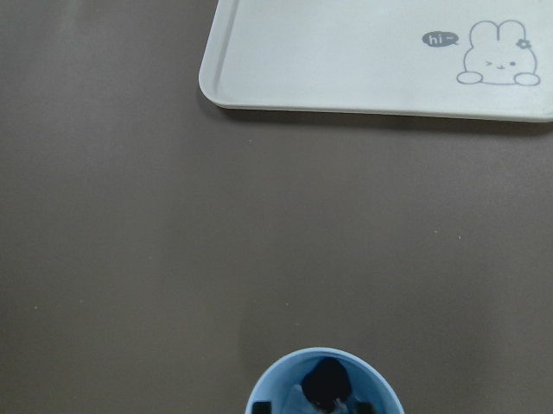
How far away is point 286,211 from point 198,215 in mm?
73

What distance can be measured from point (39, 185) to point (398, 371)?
0.344 meters

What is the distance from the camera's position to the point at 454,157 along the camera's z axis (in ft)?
0.984

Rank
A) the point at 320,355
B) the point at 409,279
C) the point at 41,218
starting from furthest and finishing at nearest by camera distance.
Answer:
1. the point at 41,218
2. the point at 409,279
3. the point at 320,355

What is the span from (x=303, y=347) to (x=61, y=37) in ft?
1.330

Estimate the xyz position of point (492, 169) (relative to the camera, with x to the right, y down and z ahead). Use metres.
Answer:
(0.157, -0.027, 0.291)

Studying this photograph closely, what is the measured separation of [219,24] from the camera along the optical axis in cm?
38.4

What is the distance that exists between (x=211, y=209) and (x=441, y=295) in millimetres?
184

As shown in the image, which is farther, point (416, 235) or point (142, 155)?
point (142, 155)

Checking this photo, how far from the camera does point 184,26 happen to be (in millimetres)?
399

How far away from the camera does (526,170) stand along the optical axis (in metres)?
0.286

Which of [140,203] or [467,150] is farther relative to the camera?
[140,203]

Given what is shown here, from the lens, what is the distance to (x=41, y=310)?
0.327 metres

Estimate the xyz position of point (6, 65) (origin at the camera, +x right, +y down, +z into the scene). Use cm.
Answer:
(-29.5, -15.2, 43.2)

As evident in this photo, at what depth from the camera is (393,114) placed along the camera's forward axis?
317 millimetres

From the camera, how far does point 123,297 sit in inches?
12.46

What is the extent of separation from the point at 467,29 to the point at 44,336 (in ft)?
1.402

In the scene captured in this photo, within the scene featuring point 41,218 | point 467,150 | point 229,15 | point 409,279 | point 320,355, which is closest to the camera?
point 320,355

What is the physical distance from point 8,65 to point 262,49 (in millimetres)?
286

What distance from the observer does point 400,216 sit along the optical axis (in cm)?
29.4

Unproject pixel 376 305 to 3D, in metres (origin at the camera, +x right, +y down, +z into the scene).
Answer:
(0.068, 0.069, 0.277)

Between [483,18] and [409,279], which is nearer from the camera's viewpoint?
[409,279]

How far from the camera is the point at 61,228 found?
0.349m
